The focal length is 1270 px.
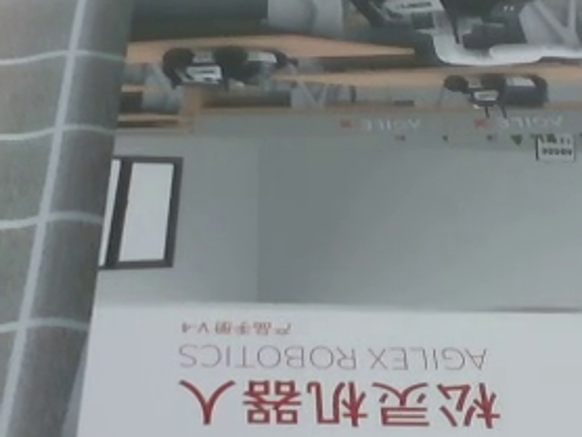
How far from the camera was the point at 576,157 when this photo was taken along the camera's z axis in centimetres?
32.6

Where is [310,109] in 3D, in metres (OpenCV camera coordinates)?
(0.005, -0.029, 0.342)

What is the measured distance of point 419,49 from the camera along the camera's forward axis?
0.37 m

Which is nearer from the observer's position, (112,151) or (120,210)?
(120,210)

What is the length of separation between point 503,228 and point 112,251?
9.3 cm

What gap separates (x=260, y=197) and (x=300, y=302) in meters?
0.04

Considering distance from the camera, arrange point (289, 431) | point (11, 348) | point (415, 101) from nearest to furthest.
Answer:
point (289, 431) → point (11, 348) → point (415, 101)

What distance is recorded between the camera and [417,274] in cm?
29.1

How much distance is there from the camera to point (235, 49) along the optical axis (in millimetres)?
365

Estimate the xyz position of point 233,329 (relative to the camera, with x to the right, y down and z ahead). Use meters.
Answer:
(-0.013, 0.024, 0.277)

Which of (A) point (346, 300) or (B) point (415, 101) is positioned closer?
(A) point (346, 300)

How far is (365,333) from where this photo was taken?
276mm

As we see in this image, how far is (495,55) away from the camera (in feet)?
1.19

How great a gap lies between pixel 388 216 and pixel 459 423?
64 mm

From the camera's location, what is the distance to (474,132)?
1.099 ft

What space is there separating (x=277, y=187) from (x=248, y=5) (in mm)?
90

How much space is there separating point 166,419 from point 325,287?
0.05 meters

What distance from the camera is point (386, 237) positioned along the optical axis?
301mm

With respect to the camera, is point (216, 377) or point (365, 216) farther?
point (365, 216)

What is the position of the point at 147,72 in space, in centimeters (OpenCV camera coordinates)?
(-4.0, -4.1, 35.3)

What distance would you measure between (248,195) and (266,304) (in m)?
0.04

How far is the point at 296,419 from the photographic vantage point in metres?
0.26

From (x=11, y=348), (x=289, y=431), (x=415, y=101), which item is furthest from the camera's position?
(x=415, y=101)
